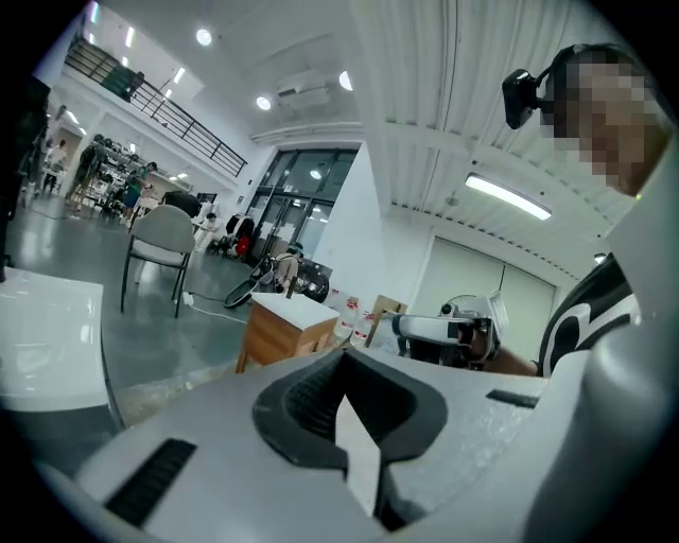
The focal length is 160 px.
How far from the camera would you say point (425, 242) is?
10.266ft

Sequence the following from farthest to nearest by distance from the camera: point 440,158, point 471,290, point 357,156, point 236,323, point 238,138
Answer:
point 238,138, point 357,156, point 471,290, point 440,158, point 236,323

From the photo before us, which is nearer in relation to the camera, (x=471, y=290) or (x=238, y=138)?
(x=471, y=290)

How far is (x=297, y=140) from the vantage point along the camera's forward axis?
4713 mm

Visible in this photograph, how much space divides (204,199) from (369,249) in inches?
279.87

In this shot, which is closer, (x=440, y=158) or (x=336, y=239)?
(x=440, y=158)

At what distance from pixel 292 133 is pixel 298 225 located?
367.7 centimetres

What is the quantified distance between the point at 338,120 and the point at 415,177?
148.80 inches

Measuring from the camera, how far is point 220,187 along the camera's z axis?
5.005 metres

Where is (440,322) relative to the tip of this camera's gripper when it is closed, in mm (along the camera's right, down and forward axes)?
(109, 11, 56)

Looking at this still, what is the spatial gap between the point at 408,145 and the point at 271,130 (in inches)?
235.71

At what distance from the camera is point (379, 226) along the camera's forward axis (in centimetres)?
345.2

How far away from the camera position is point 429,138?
1.345 m

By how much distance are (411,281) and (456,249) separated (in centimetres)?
123.5

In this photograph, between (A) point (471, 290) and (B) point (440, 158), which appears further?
(A) point (471, 290)

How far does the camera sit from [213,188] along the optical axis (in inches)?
194.53

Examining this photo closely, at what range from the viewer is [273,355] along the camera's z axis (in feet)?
2.704

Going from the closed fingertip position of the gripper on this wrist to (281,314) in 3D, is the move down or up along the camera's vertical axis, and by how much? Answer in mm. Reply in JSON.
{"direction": "down", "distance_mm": 205}

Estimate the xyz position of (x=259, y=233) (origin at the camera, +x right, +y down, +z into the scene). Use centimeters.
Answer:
(-266.5, -113.5, 483.8)

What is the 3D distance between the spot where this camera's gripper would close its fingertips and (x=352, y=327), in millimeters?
2509

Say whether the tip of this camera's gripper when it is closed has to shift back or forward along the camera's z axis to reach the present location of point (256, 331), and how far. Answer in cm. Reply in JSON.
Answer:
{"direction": "forward", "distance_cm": 77.9}

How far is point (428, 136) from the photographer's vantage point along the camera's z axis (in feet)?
4.393

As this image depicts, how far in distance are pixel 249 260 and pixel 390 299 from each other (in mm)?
4335

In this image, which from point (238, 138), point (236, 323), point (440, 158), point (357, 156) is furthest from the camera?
point (238, 138)

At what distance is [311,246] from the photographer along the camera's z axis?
418.6 centimetres

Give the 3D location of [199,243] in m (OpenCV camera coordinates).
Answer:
(-3.813, -0.682, 3.487)

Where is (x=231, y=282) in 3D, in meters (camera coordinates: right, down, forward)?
(-1.870, 0.241, 2.431)
